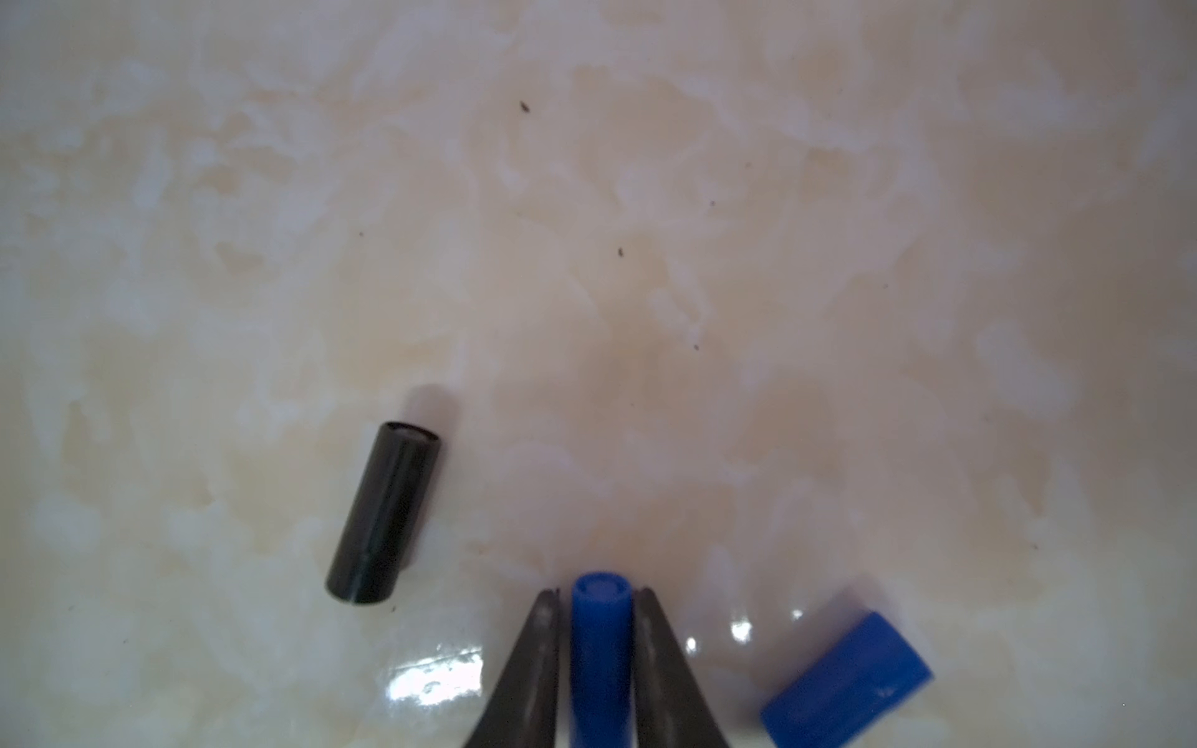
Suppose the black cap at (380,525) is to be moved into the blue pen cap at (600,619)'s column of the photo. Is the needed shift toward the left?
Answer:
no
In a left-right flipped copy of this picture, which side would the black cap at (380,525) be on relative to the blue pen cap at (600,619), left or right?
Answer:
right
